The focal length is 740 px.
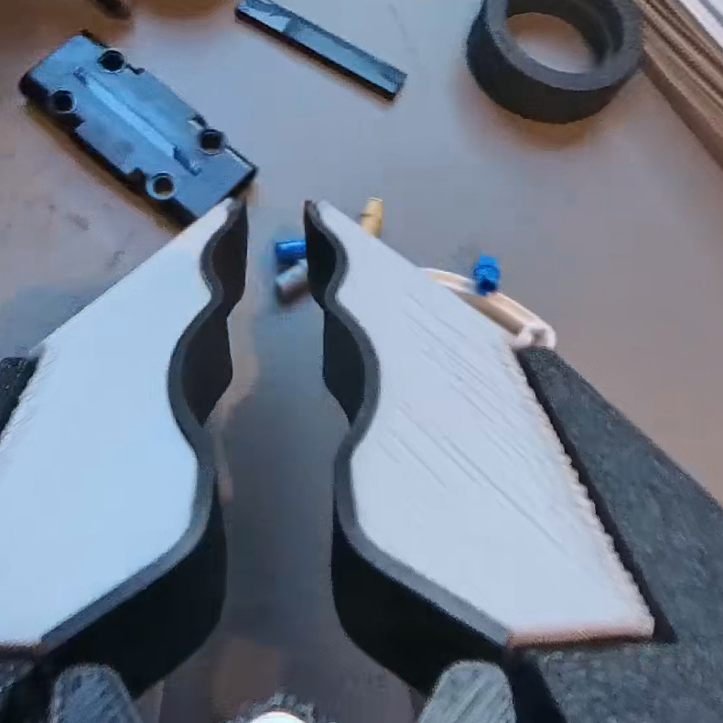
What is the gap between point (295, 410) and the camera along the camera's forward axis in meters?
0.162

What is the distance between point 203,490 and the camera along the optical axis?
7.7cm

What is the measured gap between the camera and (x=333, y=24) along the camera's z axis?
19.0 cm

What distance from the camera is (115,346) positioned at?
9.4 centimetres
